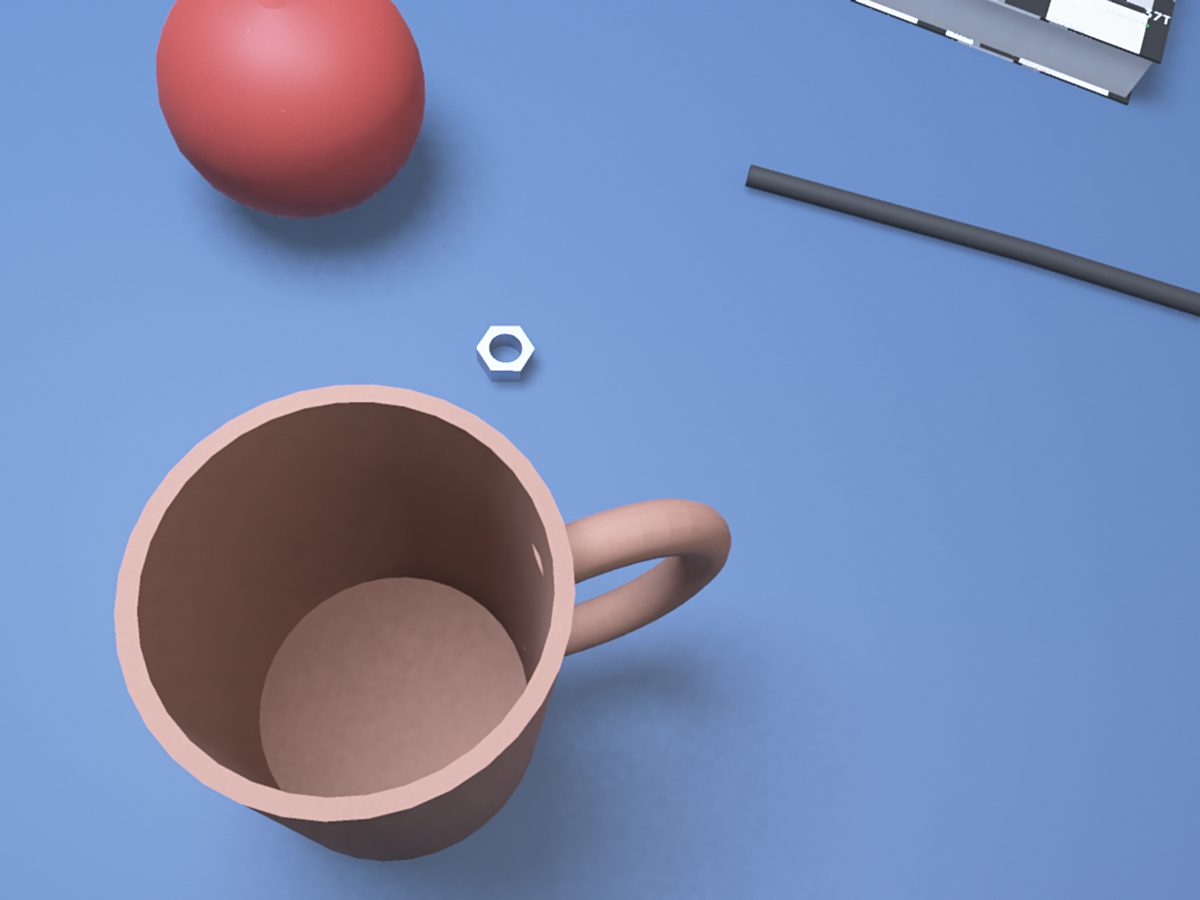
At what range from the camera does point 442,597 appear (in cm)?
25.0

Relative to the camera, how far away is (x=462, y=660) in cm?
24.5

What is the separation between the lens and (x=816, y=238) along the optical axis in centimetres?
30.8

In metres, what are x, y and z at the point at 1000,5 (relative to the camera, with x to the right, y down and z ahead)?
(0.124, -0.138, 0.331)

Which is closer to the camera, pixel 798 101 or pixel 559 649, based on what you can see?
pixel 559 649

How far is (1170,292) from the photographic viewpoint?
0.306 m

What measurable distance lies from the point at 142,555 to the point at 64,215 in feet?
0.564

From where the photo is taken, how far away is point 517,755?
0.568 feet

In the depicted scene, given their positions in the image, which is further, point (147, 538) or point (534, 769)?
point (534, 769)

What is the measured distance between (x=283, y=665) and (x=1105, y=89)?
0.302 metres

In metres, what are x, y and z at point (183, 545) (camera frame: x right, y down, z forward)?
(-0.065, 0.015, 0.168)

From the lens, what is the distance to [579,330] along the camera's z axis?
0.288 meters

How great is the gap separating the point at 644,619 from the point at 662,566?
1.5 centimetres

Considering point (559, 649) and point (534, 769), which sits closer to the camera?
point (559, 649)

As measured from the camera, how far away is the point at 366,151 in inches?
10.20

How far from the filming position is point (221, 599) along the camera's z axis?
193 mm

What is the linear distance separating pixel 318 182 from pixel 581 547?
0.134 m

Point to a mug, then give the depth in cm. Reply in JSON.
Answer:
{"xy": [376, 612], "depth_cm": 24.7}
